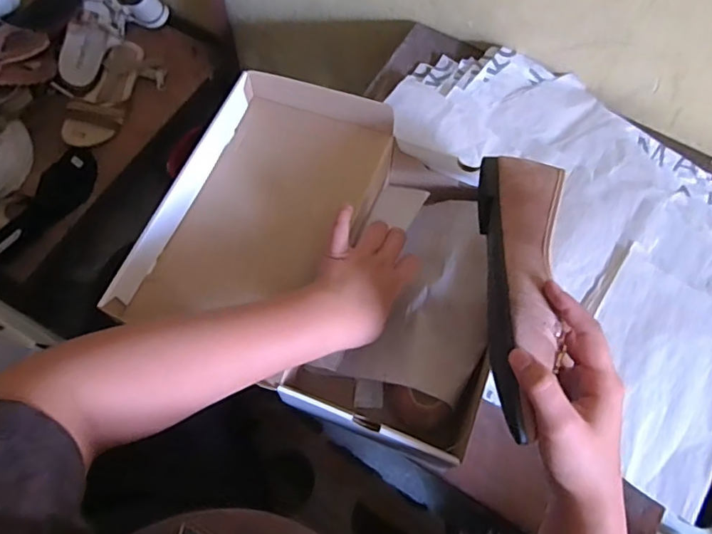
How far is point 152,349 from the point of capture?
0.345 m

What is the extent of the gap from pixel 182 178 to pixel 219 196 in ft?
0.142

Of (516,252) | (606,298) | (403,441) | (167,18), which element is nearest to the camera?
(516,252)

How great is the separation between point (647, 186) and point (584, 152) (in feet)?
0.256

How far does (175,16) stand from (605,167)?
85.7 centimetres

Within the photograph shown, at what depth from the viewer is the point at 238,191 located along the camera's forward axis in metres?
0.547

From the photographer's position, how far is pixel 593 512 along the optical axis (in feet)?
1.156

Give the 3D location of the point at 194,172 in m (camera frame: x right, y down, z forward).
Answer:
(-0.158, -0.092, 0.524)

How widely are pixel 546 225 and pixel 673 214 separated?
296 mm

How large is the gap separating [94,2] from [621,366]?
41.19 inches

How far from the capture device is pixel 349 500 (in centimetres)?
60.6

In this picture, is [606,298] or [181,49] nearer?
[606,298]

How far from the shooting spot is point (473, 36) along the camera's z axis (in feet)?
2.336

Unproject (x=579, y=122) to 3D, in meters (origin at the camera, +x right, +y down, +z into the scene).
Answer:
(0.272, -0.177, 0.672)

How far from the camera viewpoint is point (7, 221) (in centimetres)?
89.1

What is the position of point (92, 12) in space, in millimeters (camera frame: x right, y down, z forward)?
(-485, -467, 976)

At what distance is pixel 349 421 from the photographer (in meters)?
0.448

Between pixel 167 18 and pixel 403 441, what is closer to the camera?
pixel 403 441

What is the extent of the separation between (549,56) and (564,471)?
0.523m

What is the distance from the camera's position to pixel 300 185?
54.9 cm

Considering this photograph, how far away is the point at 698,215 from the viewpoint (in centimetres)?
62.3

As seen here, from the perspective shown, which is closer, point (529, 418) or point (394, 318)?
point (529, 418)

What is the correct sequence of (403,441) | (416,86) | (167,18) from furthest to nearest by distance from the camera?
(167,18), (416,86), (403,441)
